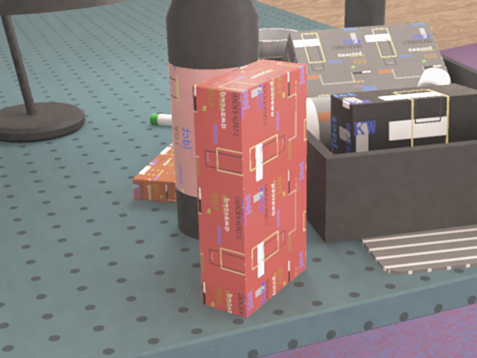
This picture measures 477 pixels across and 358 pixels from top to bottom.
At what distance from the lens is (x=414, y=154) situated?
25.29 inches

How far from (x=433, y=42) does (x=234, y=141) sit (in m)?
0.494

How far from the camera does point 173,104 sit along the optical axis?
2.122 feet

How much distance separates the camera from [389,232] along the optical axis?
66.4 centimetres

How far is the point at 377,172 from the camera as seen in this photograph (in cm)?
64.1

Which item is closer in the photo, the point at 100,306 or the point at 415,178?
the point at 100,306

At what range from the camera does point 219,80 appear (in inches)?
20.44

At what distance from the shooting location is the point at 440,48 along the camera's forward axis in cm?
550.9

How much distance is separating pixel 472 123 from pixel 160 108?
18.34 inches

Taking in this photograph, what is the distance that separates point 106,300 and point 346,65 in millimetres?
437

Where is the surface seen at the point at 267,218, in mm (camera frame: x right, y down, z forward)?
(20, 28, 549)

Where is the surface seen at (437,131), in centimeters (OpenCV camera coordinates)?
(18.4, -4.4, 71.9)

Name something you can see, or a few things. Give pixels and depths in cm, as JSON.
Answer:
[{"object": "box", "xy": [251, 183], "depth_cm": 52.2}]

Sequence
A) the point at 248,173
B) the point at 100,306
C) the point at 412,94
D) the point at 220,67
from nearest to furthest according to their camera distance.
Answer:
the point at 248,173
the point at 100,306
the point at 220,67
the point at 412,94

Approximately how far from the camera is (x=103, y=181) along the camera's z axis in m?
0.807

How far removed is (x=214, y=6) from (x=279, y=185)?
0.153 meters

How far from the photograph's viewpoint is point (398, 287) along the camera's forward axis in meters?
0.587
